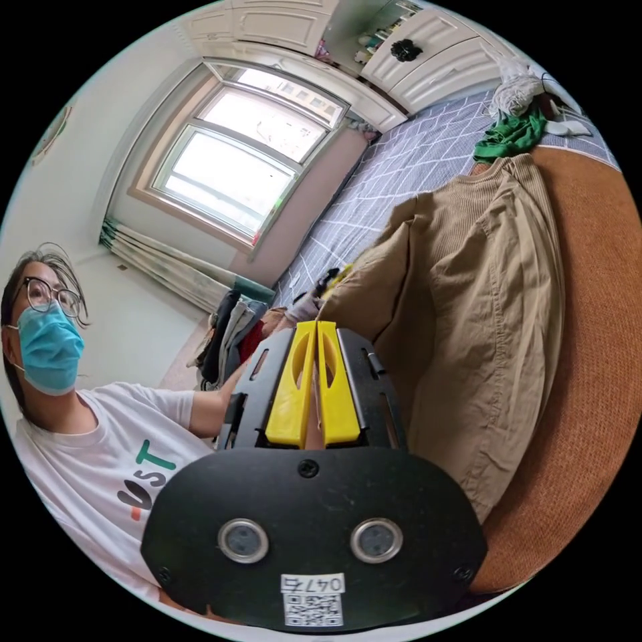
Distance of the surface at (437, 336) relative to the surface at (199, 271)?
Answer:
280.1 centimeters
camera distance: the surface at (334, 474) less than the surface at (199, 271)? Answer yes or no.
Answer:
Yes
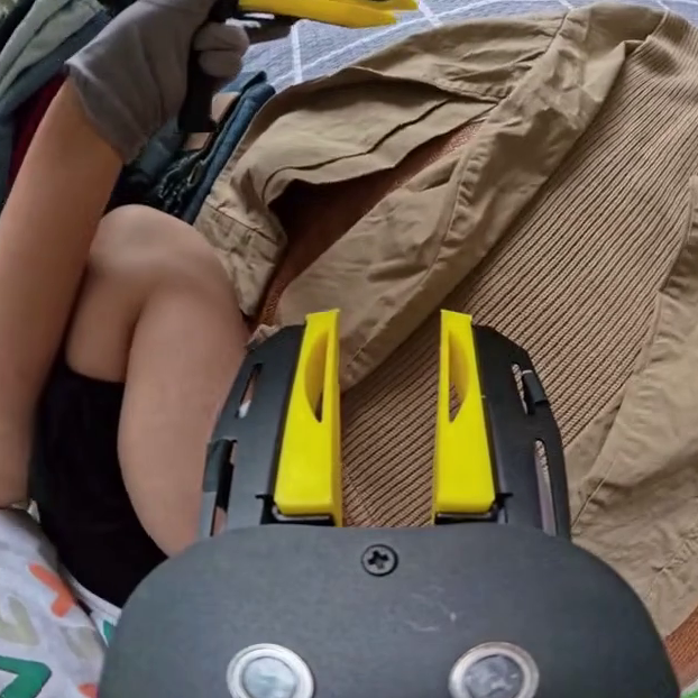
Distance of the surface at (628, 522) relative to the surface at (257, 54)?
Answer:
117.6 centimeters
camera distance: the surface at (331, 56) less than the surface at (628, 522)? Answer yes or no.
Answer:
No
